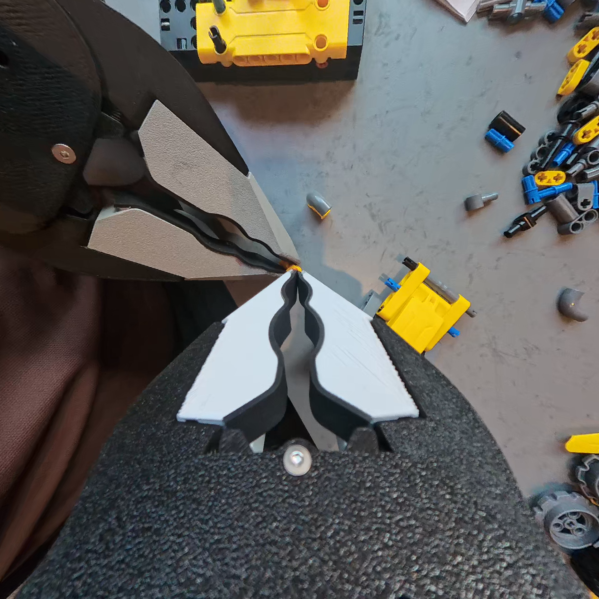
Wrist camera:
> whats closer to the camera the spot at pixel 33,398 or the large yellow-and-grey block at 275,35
the large yellow-and-grey block at 275,35
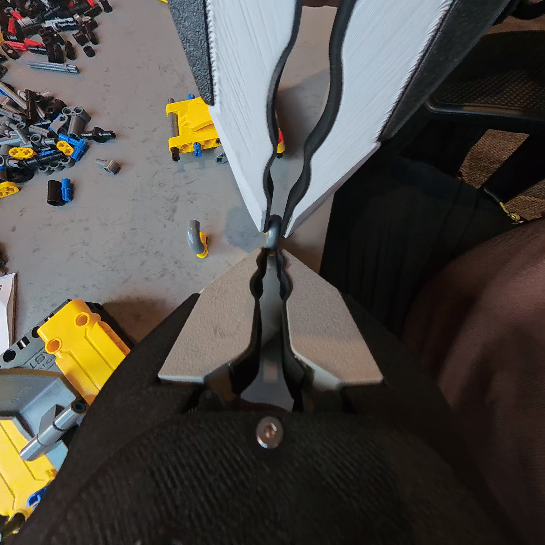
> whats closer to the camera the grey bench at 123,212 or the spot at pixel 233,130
the spot at pixel 233,130
